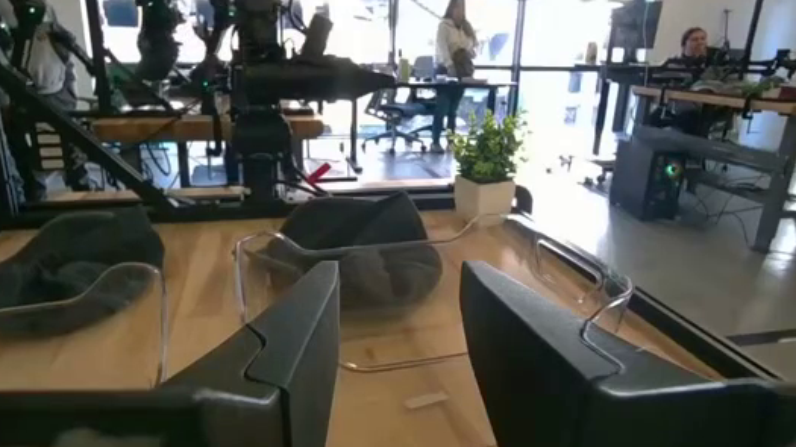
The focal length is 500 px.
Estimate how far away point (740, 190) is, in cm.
317.9
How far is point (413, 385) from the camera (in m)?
0.384
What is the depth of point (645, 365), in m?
0.063
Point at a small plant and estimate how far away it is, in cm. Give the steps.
Position in the image: (488, 152)
Endpoints: (452, 146), (520, 146)
Apparent span = 520 - 452 = 68 px
Real span ≈ 9.8 cm
Distance from the camera = focal length * real span / apparent span = 500 * 9.8 / 68 = 72.1 cm
